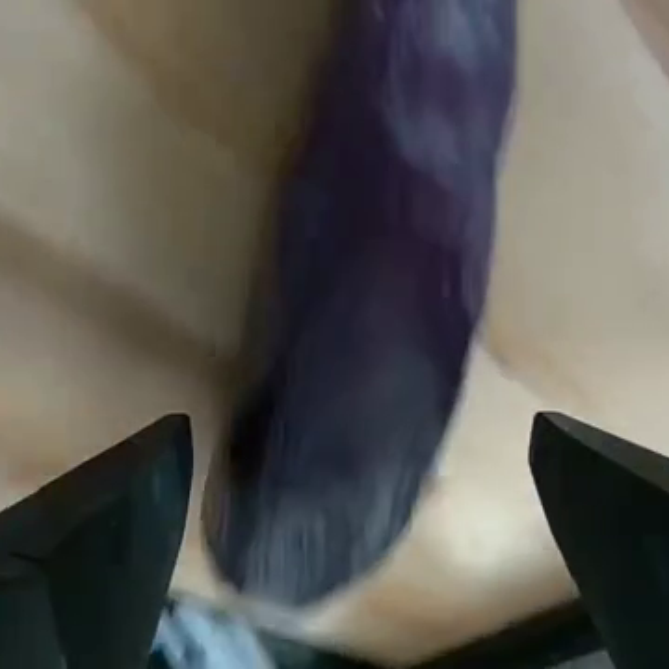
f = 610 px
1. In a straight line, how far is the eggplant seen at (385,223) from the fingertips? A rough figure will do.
4 centimeters.
